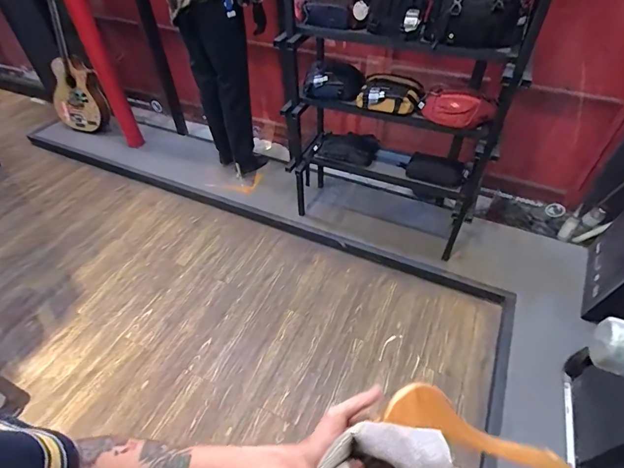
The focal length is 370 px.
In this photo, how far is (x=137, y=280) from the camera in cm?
192.9

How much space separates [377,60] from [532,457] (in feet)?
7.048

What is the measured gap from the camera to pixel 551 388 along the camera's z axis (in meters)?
1.432

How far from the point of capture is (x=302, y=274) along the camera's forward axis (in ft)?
6.342

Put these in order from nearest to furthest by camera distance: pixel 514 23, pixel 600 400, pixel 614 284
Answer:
1. pixel 514 23
2. pixel 600 400
3. pixel 614 284

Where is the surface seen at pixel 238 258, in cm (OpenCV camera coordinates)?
(-40.2, 13.6, 201.9)

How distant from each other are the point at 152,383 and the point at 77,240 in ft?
4.111

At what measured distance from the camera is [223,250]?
6.760 feet

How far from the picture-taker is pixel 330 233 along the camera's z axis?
6.907 ft

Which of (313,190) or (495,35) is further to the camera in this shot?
(313,190)

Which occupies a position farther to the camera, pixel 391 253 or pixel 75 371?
pixel 391 253

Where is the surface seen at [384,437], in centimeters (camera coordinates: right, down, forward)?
(7.6, 21.5, 39.0)

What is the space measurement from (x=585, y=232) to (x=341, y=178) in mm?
1335

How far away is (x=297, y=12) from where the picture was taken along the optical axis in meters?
1.390

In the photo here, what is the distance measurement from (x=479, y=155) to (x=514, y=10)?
459 mm

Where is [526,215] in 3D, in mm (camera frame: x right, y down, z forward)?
(1169, -101, 2017)

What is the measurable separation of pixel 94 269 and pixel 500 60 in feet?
7.233

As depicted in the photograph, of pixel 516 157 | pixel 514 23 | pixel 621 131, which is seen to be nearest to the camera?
pixel 514 23

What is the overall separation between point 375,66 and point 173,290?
5.604ft

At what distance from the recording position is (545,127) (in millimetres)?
2027

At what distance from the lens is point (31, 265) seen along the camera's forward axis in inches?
81.43

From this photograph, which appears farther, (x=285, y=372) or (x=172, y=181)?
(x=172, y=181)

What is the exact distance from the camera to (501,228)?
1.909 meters
